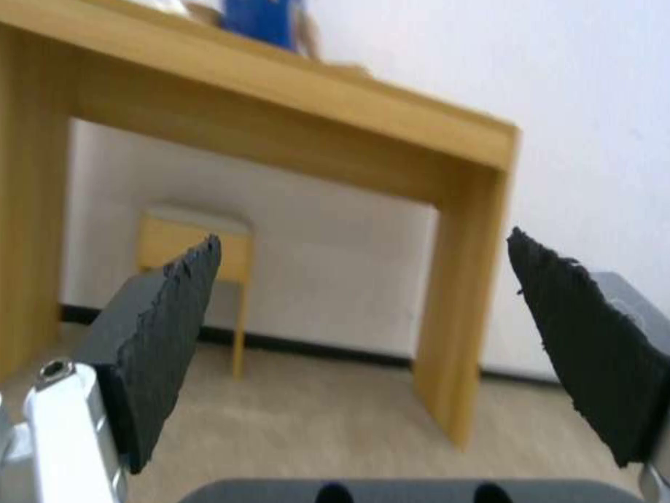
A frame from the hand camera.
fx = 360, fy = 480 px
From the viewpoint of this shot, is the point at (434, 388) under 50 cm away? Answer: No
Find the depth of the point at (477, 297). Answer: 109 cm
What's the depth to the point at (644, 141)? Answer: 161 cm
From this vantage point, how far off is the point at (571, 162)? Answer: 156 cm
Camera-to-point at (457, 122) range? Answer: 103 cm
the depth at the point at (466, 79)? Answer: 145 cm
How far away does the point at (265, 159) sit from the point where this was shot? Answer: 127 cm
